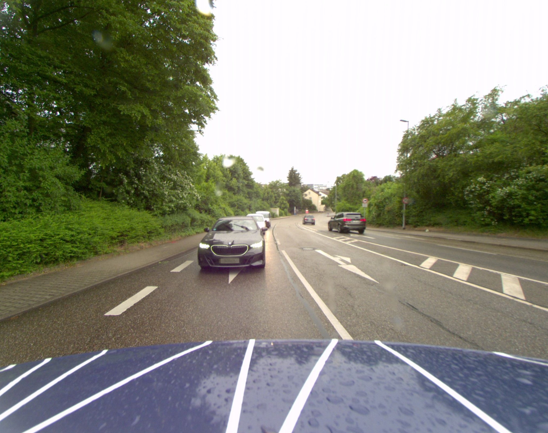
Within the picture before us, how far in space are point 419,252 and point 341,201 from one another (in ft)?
159

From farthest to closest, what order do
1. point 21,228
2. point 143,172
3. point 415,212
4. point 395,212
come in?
point 395,212 → point 415,212 → point 143,172 → point 21,228

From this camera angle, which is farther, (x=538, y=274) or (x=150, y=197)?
(x=150, y=197)

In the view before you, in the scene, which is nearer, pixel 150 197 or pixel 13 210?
pixel 13 210

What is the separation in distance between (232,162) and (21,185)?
46.9 meters

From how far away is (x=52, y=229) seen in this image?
5972mm

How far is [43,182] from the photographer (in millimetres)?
5902

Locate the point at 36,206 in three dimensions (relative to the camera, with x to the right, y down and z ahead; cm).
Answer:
(-632, -26, 594)

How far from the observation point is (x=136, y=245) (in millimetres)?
9767

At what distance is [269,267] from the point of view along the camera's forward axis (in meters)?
7.58

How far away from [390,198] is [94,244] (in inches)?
1110

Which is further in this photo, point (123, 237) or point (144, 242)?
point (144, 242)

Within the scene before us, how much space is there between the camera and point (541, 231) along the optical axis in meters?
14.2

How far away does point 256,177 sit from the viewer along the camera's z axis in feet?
211

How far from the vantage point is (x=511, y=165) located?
1655 cm

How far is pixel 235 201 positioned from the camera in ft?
118

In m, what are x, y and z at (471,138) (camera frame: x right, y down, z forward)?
(13.00, -5.19, 17.58)

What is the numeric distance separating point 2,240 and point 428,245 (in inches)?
661

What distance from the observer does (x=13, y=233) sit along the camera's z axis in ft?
17.1

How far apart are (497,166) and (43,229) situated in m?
24.9

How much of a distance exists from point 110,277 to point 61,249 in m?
1.58

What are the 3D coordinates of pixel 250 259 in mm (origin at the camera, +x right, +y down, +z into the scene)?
(-635, 1116, 6253)

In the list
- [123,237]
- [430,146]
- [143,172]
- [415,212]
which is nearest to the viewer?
[123,237]
